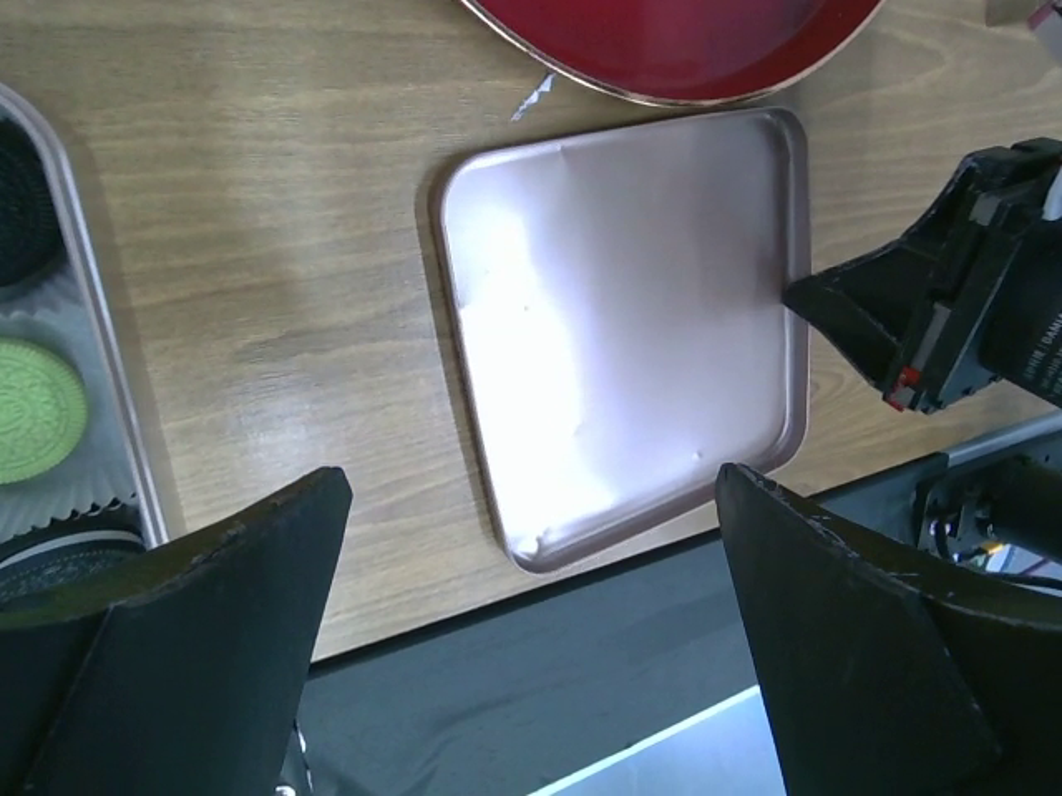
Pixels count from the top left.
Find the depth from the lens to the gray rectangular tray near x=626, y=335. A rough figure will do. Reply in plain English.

The gray rectangular tray near x=626, y=335 appears at a camera distance of 30 centimetres.

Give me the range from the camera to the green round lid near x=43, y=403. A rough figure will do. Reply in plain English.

The estimated depth of the green round lid near x=43, y=403 from the camera is 19 centimetres.

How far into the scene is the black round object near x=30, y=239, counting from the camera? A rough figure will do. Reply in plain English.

The estimated depth of the black round object near x=30, y=239 from the camera is 18 centimetres.

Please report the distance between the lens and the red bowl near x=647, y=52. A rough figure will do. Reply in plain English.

Measured from the camera, the red bowl near x=647, y=52 is 26 centimetres away.

